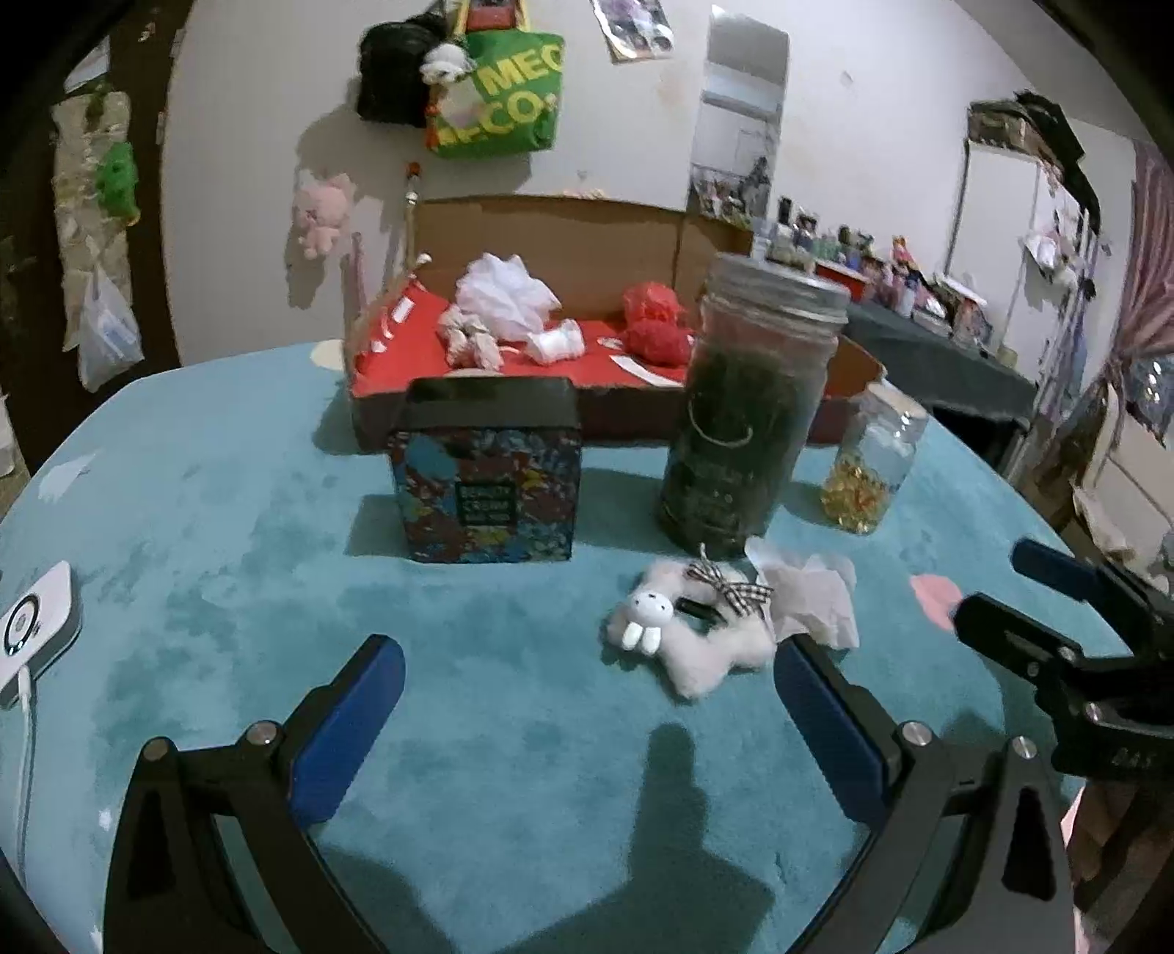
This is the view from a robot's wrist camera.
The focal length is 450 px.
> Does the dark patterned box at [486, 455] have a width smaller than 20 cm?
Yes
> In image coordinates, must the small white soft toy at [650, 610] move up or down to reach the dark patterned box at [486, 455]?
up
